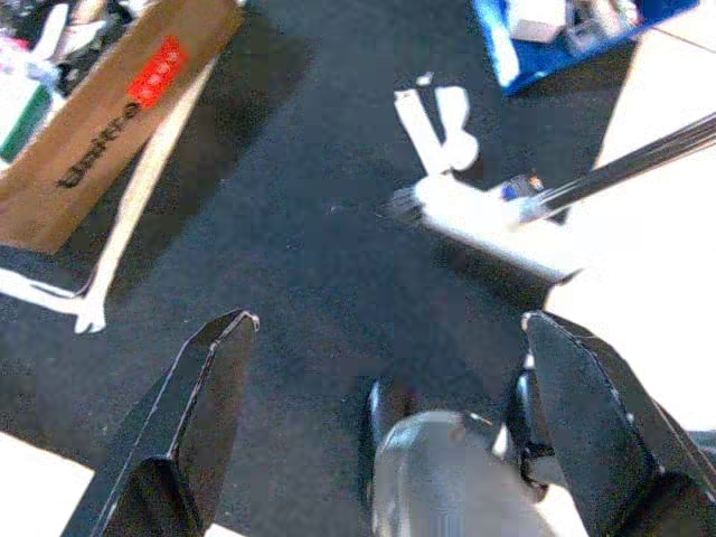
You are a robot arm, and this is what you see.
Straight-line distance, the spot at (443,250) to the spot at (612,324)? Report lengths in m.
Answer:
Approx. 0.275 meters
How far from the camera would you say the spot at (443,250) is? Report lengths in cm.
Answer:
Approx. 67.3 centimeters
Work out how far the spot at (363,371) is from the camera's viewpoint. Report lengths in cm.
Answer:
Approx. 64.7 centimeters
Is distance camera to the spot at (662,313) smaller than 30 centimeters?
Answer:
Nope
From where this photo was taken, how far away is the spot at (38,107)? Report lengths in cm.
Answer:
Approx. 54.8 centimeters
